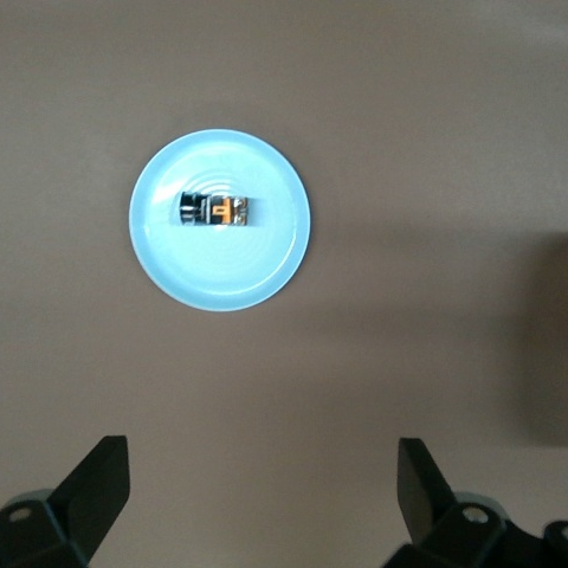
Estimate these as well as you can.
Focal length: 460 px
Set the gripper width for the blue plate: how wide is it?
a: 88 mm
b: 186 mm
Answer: b
